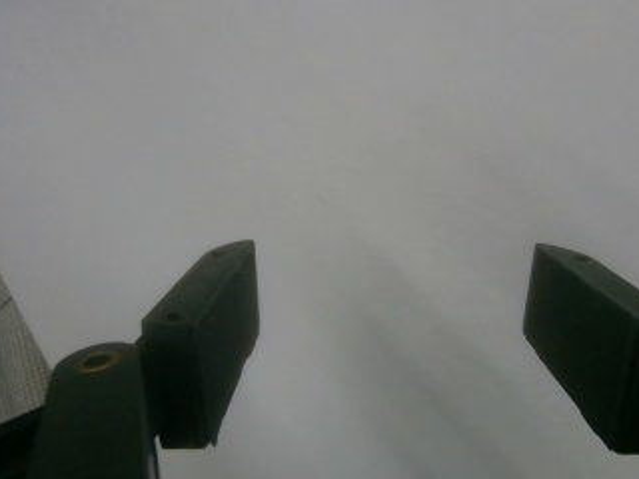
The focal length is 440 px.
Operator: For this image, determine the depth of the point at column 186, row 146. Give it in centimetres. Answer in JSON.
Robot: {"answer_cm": 21.5}
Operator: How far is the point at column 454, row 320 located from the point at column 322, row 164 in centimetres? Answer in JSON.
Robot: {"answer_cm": 9.1}
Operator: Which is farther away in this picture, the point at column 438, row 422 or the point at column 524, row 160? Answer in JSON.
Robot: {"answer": "point at column 524, row 160"}
